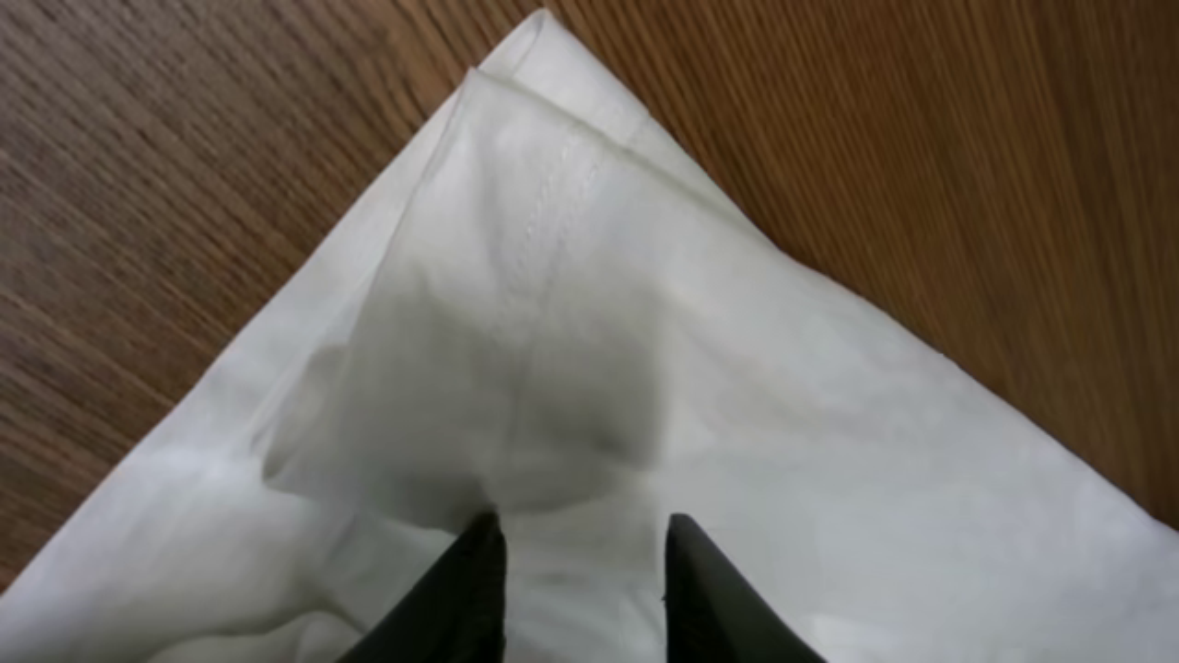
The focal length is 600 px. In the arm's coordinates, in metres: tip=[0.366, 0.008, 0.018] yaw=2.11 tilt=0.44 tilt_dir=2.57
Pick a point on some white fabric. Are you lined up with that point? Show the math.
White fabric: pixel (546, 348)
Where the gripper would land: (530, 464)
Gap right in the picture ≈ 0.003 m
Gap up in the picture ≈ 0.025 m
Picture right, in the arm's axes = (cos(yaw), sin(yaw)) = (cos(2.11), sin(2.11)) = (-0.513, 0.858)
Picture up, in the arm's axes = (-sin(yaw), cos(yaw)) = (-0.858, -0.513)
Move = gap right × picture right + gap up × picture up = 0.003 × (-0.513, 0.858) + 0.025 × (-0.858, -0.513) = (-0.023, -0.010) m
Target = tip + move = (0.366, 0.008) + (-0.023, -0.010) = (0.343, -0.002) m
Distance to move = √((-0.023)² + (-0.010)²) = 0.025 m
Lined up (within 0.02 m)? 0.025 ≥ 0.02, so no
